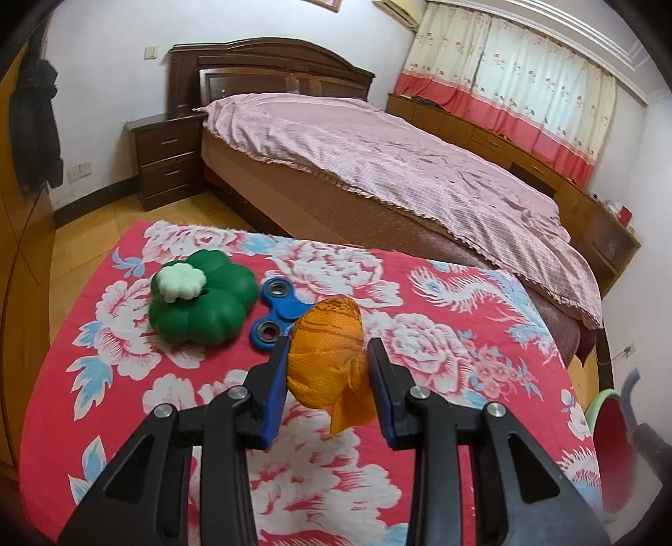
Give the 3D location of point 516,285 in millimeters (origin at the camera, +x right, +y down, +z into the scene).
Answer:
(281, 11, 323)

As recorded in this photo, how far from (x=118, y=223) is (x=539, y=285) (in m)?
1.83

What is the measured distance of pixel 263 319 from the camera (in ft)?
0.64

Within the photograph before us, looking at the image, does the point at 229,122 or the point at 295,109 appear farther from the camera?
the point at 295,109

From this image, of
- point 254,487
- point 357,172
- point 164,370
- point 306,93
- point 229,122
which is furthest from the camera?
point 306,93

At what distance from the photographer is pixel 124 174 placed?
1.15 m

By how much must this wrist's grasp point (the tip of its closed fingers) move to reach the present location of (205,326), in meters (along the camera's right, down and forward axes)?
(-0.088, -0.001, 0.031)

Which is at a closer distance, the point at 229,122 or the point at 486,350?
the point at 486,350

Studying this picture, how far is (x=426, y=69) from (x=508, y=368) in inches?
137.80

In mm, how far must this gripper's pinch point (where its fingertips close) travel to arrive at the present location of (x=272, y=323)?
78

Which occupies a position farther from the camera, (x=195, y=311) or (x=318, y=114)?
(x=318, y=114)

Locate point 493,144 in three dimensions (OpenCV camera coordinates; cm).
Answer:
(172.4, -143.9, 211.3)

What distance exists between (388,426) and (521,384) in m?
0.22

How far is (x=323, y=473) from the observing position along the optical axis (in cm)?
12.5

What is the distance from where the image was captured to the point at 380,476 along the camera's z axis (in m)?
0.13

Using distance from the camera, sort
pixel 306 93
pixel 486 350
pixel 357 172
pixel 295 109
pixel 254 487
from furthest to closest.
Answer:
pixel 306 93
pixel 295 109
pixel 357 172
pixel 486 350
pixel 254 487

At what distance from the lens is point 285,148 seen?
856 mm

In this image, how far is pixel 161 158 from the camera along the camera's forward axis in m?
1.06

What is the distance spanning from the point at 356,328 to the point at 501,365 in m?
0.20

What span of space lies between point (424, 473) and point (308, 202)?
0.86 metres

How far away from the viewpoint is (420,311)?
9.65 inches

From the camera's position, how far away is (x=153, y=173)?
1.07 meters

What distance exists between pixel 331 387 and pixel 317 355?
0.01m

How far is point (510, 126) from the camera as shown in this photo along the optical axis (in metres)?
2.05

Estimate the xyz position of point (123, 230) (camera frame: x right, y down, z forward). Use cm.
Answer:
(-111.4, -25.3, 102.2)

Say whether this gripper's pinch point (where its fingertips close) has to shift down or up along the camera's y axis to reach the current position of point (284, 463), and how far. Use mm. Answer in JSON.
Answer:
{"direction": "down", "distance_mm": 78}

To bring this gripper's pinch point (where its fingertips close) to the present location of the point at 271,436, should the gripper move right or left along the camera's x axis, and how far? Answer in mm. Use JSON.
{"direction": "left", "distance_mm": 19}
